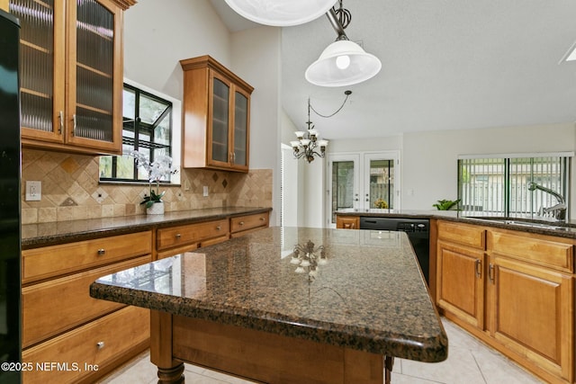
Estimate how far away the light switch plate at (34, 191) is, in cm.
171.3
